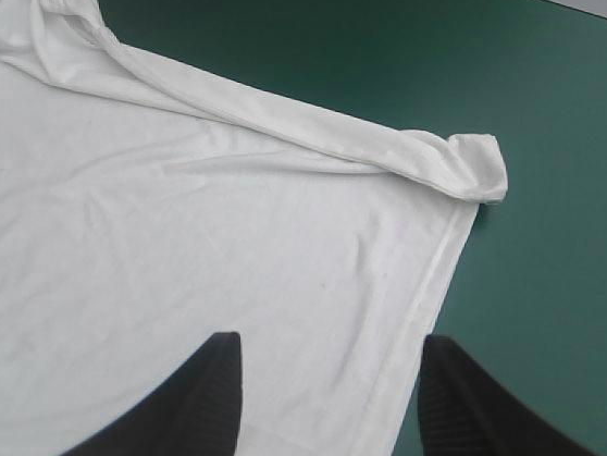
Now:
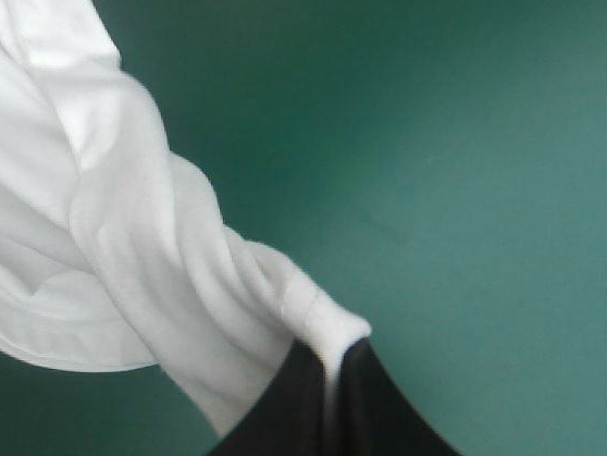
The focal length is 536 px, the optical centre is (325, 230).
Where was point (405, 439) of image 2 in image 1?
on the gripper
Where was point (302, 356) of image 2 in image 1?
on the gripper
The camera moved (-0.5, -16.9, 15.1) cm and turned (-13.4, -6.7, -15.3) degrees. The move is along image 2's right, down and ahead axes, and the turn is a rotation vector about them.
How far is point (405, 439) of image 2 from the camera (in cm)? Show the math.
Match in image 1: it moves with the camera, so can't triangulate
Depth by eye ≈ 7.8 cm
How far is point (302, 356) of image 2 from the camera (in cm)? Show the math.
Match in image 1: it moves with the camera, so can't triangulate
Depth by eye ≈ 10.5 cm
